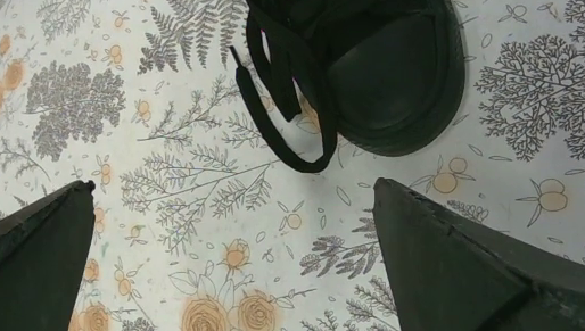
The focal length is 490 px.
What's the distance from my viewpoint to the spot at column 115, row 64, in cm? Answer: 38.1 centimeters
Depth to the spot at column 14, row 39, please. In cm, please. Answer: 44.8 centimeters
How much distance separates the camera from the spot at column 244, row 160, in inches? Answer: 12.6 inches
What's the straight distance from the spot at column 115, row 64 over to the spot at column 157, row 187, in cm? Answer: 11.0 centimeters
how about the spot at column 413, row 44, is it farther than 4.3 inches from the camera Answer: yes
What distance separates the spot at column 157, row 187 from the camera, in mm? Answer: 354 millimeters
